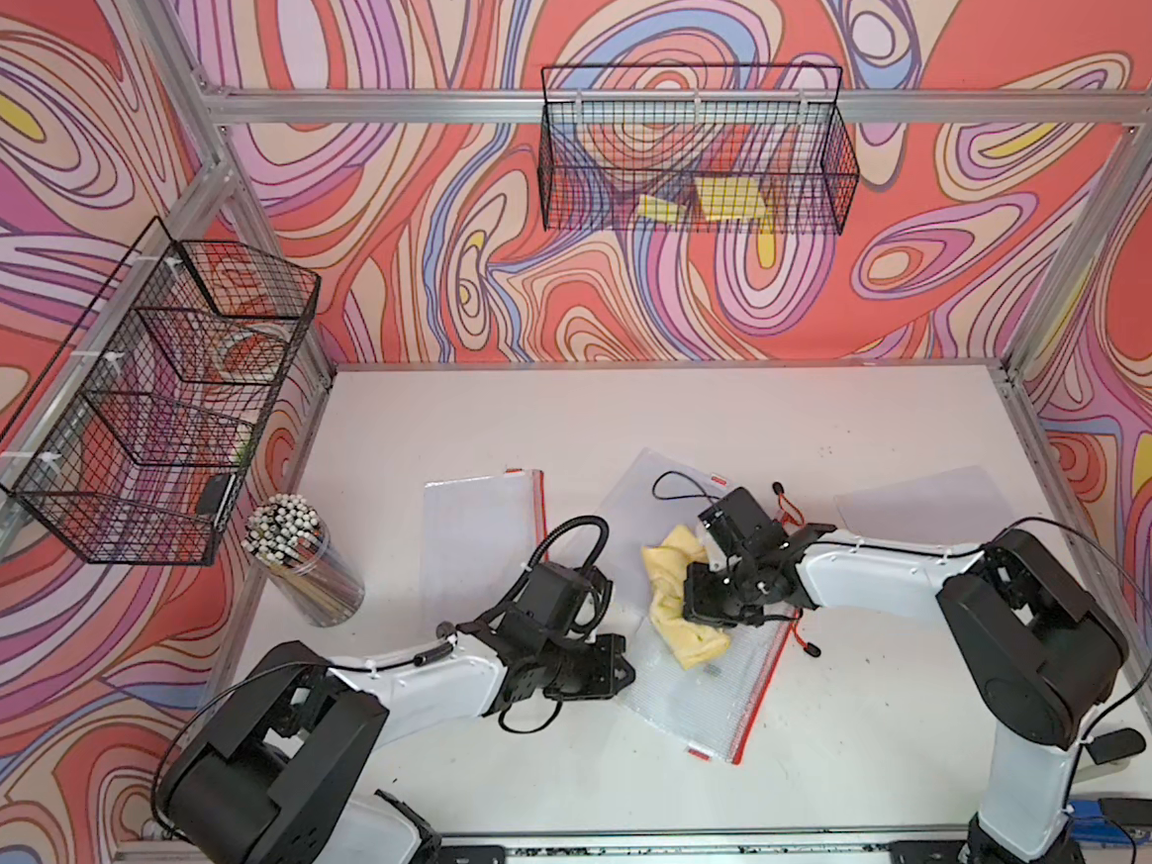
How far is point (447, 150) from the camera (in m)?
0.980
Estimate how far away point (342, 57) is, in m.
0.883
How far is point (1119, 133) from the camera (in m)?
0.947
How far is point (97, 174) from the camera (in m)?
0.754
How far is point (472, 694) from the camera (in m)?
0.612
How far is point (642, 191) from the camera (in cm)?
103.2
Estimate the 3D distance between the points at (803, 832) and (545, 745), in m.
0.303
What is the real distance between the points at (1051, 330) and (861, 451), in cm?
38.8
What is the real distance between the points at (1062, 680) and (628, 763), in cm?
50.3
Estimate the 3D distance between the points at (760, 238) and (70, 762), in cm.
104.1
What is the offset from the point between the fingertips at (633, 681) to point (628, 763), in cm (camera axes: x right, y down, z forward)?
-0.5, 8.1, -4.0
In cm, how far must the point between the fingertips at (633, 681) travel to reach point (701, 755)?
11.4
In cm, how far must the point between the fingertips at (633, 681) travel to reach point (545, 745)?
12.5
